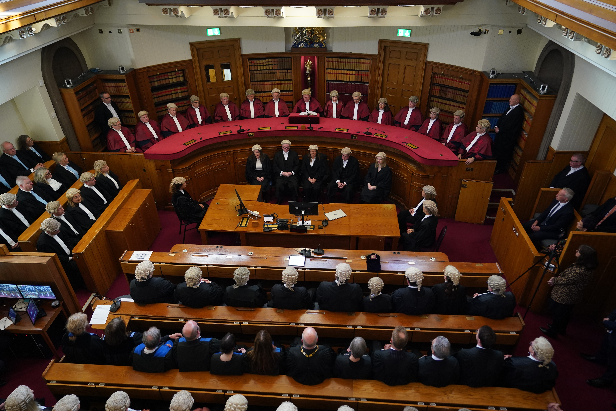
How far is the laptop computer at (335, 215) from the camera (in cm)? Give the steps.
Opposite edges: (326, 217), (344, 212)
Actual size ≈ 32.0 cm
Size in the image = sqrt((344 - 326)^2 + (217 - 212)^2) = 19 px
Focal length ≈ 410 px
Depth = focal length * actual size / size in the image = 410 * 32.0 / 19 = 690.5 cm
